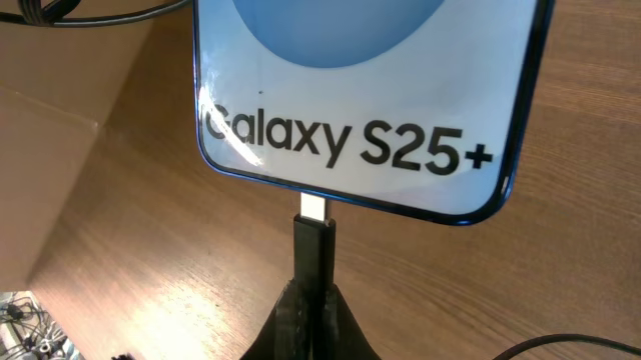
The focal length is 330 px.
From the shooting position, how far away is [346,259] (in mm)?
430

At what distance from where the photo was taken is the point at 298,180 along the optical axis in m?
0.064

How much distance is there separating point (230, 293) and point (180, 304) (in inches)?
3.99

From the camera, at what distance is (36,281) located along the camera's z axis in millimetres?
700

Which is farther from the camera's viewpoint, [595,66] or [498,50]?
[595,66]

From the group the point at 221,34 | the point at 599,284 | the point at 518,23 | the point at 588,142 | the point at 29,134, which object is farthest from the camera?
the point at 29,134

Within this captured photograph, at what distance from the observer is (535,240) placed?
0.351 m

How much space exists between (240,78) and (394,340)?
39.6 centimetres

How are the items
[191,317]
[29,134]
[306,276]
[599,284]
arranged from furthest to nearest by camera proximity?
1. [29,134]
2. [191,317]
3. [599,284]
4. [306,276]

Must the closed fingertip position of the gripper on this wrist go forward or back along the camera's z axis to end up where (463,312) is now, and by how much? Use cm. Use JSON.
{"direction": "forward", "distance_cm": 26.7}

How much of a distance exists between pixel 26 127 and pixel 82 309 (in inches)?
14.81

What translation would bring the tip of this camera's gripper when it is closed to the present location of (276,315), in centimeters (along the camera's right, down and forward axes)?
(-0.9, -0.5, -2.5)

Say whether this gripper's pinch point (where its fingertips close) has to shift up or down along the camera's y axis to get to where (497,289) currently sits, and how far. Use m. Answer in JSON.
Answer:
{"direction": "down", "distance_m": 0.087}

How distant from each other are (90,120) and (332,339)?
2.820ft

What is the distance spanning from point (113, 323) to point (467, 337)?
1.901 feet

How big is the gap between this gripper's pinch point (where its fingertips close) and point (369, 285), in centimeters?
33.8

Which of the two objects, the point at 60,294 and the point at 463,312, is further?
the point at 60,294

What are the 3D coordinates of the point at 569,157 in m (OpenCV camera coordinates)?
(0.280, -0.024, 0.358)

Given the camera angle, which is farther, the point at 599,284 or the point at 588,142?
the point at 588,142

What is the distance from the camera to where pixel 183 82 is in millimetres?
660

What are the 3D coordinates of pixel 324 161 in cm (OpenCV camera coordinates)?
(0.1, -0.3, 6.0)

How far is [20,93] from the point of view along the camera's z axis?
61.3 centimetres

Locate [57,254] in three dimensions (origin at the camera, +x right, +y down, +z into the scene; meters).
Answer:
(-0.558, 0.163, 0.690)

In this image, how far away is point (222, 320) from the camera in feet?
1.590

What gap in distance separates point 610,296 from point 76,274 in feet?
2.776

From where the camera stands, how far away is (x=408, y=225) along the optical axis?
410 mm

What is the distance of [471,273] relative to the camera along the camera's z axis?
368 millimetres
